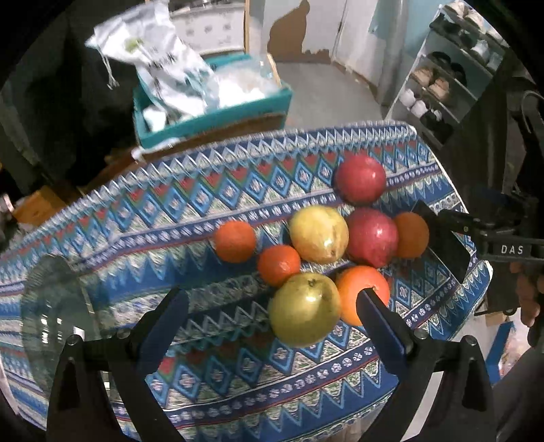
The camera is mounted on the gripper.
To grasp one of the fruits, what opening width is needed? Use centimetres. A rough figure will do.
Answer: 6 centimetres
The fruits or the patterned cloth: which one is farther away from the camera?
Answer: the patterned cloth
